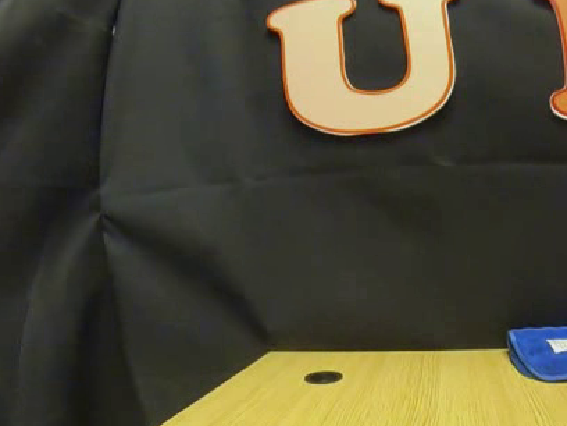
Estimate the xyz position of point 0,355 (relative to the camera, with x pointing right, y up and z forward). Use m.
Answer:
(-0.381, -0.176, 0.472)

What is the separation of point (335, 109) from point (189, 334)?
1.635 ft

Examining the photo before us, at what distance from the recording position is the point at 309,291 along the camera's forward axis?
727 mm

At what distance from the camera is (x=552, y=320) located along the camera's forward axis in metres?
0.590

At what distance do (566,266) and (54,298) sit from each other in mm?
774

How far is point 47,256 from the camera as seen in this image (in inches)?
23.30

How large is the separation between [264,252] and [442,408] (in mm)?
412

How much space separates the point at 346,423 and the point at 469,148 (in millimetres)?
479

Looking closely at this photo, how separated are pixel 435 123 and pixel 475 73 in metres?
0.117

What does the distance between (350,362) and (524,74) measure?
591mm

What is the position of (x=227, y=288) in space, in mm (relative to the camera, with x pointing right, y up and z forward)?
(-100, -147, 765)

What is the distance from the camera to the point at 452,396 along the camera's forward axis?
0.475 m

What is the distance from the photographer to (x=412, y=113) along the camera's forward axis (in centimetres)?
65.9

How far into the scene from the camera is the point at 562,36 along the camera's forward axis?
22.09 inches

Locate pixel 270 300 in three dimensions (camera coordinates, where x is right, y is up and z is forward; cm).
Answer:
(-2.4, -16.8, 75.0)

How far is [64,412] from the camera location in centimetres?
54.4

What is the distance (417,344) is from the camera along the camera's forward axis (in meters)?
0.678

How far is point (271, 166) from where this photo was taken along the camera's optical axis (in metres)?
0.732
